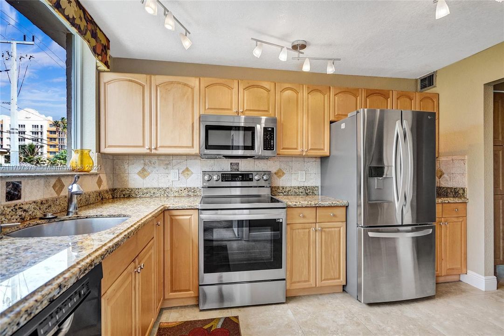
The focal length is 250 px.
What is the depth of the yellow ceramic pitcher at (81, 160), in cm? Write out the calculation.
Edge pixels: (69, 162), (93, 162)
Actual size ≈ 19.6 cm
Apparent size = 93 − 69 = 24 px
Depth = focal length × actual size / apparent size = 250 × 19.6 / 24 = 204.2 cm
